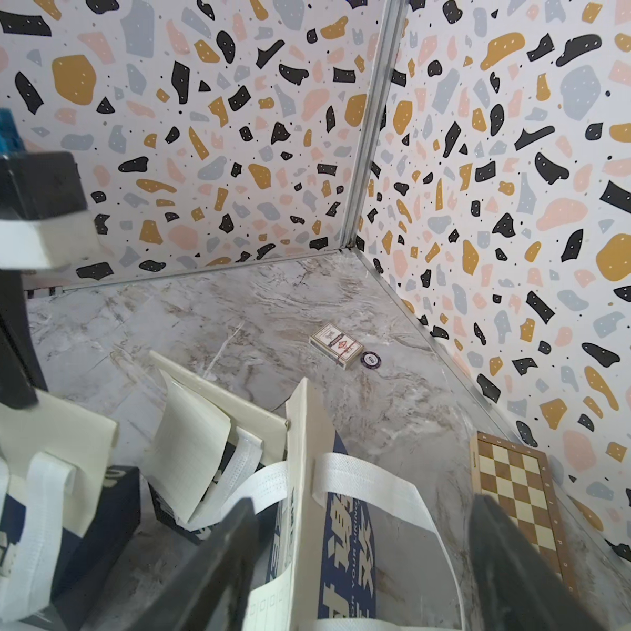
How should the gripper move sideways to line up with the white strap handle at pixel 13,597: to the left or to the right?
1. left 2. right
1.

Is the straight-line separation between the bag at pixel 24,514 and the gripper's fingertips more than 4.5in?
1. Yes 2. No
1.

